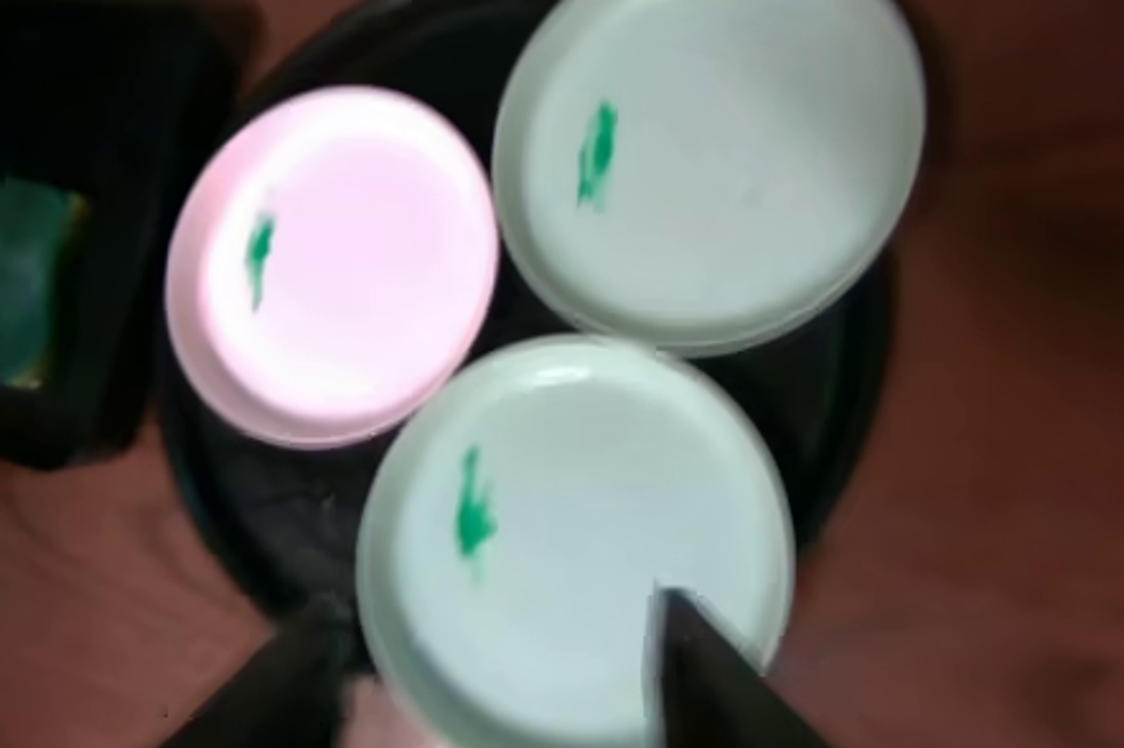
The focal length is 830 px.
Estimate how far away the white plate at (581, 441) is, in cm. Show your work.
True span ~ 18.7 cm
Edge pixels: (410, 708), (730, 402)
Apparent span = sqrt((730 - 410)**2 + (708 - 402)**2) = 443 px
Depth = focal length * true span / apparent span = 830 * 18.7 / 443 = 35.0 cm
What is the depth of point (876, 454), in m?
0.343
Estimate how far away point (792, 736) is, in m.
0.066
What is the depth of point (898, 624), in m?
0.330
